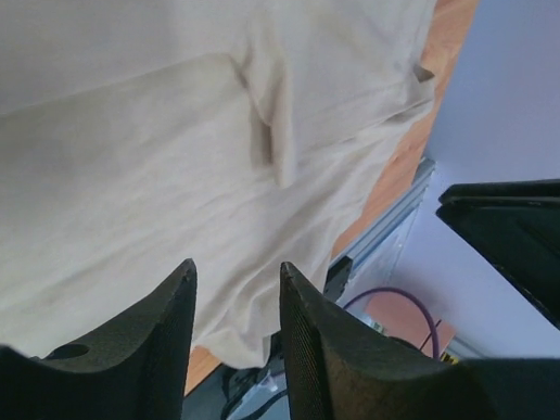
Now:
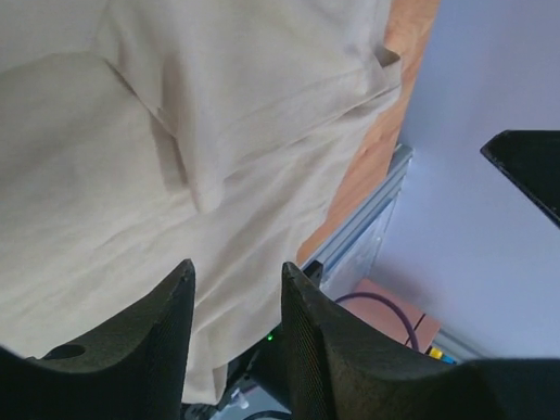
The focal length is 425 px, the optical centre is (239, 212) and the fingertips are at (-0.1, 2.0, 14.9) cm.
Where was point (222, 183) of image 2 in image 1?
[296, 165]
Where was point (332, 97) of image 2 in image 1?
[378, 104]
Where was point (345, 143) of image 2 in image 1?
[383, 147]
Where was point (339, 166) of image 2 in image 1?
[375, 167]
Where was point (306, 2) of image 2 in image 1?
[367, 25]
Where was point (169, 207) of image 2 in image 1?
[252, 182]
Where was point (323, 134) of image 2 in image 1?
[369, 135]
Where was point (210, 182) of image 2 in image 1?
[290, 162]
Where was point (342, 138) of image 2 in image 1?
[382, 141]
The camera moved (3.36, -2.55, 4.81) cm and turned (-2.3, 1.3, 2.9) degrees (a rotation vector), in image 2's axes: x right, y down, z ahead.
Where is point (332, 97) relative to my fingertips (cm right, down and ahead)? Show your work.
In image 1: (378, 104)
Lens distortion: small
Corrected for the turn = (378, 104) rotated by (2.3, -1.3, -2.9) degrees = (363, 80)
Disparity in x = 363 - 332 = 31 px
Pixels from centre = 363 - 239 = 124 px
Depth = (focal length * move right - pixels from centre * move ahead) / disparity = (425 * 3.36 - 124 * 4.81) / 31 = (1428 - 596.44) / 31 = 831.56 / 31 = 26.8 cm
Right of the camera = (x - centre x) * depth / focal length = (332 - 239) * 26.8 / 425 = 5.9 cm
Down from the camera = (y - centre y) * depth / focal length = (97 - 212) * 26.8 / 425 = -7.3 cm
Offset = (right, down, depth) - fingertips = (5.9, -7.3, 26.8) - (-0.1, 2.0, 14.9) = (6.0, -9.3, 11.9) cm
Between the fingers? no
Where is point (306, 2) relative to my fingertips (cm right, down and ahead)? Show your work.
In image 1: (367, 25)
Lens distortion: small
Corrected for the turn = (367, 25) rotated by (2.3, -1.3, -2.9) degrees = (349, -1)
Disparity in x = 349 - 306 = 43 px
Pixels from centre = 349 - 239 = 110 px
Depth = (focal length * move right - pixels from centre * move ahead) / disparity = (425 * 3.36 - 110 * 4.81) / 43 = (1428 - 529.1) / 43 = 898.9 / 43 = 20.9 cm
Right of the camera = (x - centre x) * depth / focal length = (306 - 239) * 20.9 / 425 = 3.3 cm
Down from the camera = (y - centre y) * depth / focal length = (2 - 212) * 20.9 / 425 = -10.3 cm
Offset = (right, down, depth) - fingertips = (3.3, -10.3, 20.9) - (-0.1, 2.0, 14.9) = (3.4, -12.3, 6.0) cm
Between the fingers? no
